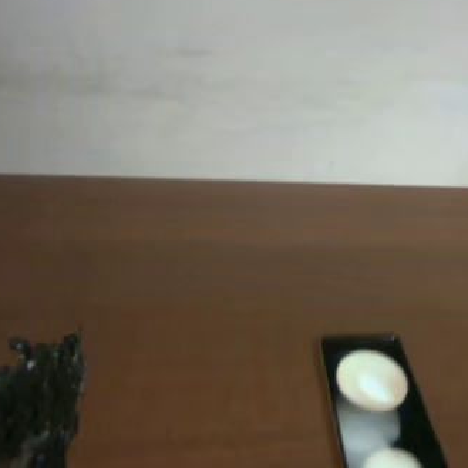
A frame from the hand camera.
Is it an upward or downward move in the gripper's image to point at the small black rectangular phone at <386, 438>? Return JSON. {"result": "down"}
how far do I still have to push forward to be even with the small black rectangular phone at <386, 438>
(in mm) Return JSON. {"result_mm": 150}
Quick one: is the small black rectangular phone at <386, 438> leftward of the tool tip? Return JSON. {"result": false}
